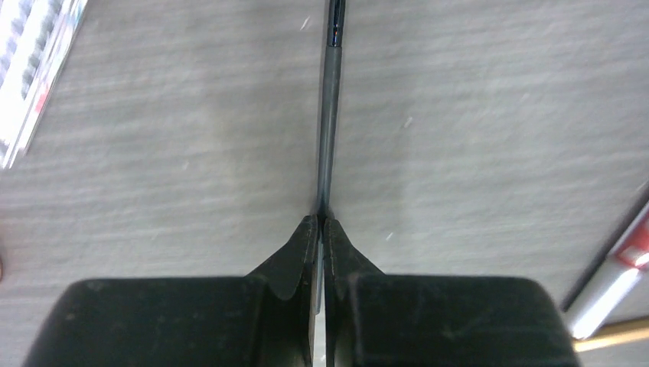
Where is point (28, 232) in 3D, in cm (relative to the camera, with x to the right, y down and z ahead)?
(-14.6, 2.3, 16.2)

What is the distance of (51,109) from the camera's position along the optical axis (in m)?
0.137

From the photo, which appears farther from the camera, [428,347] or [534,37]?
[534,37]

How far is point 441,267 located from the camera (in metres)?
0.157

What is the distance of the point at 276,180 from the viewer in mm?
144

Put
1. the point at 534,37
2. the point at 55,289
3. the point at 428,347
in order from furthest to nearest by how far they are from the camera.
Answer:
the point at 55,289
the point at 534,37
the point at 428,347

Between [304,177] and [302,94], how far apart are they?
35mm

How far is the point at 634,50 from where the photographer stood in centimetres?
11.8

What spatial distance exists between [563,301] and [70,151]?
24.2 centimetres

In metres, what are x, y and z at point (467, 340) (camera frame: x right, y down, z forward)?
(0.013, 0.014, 0.030)

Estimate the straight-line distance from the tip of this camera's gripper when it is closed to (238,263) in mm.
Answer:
47

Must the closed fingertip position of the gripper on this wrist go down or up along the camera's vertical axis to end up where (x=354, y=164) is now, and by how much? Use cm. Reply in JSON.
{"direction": "up", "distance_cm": 2.7}

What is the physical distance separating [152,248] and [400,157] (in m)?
0.126

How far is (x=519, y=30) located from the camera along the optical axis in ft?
0.384

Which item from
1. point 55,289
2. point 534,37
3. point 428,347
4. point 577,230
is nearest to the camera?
point 428,347

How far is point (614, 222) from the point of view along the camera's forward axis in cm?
14.3

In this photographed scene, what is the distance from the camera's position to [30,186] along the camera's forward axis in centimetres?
15.2

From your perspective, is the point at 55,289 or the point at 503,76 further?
the point at 55,289

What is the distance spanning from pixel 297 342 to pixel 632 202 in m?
0.159

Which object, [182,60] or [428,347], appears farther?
[182,60]

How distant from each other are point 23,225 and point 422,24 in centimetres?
20.4

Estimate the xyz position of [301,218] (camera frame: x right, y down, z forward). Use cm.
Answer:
(-1.0, 1.5, 15.1)

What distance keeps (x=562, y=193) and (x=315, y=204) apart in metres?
0.106

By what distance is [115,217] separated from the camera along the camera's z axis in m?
0.156

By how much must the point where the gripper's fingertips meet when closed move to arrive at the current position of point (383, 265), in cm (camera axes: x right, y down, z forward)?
(3.1, 2.1, 0.9)

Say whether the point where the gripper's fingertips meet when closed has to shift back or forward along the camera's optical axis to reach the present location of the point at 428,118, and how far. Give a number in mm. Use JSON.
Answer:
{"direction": "back", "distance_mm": 19}

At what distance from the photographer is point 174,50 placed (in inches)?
4.95
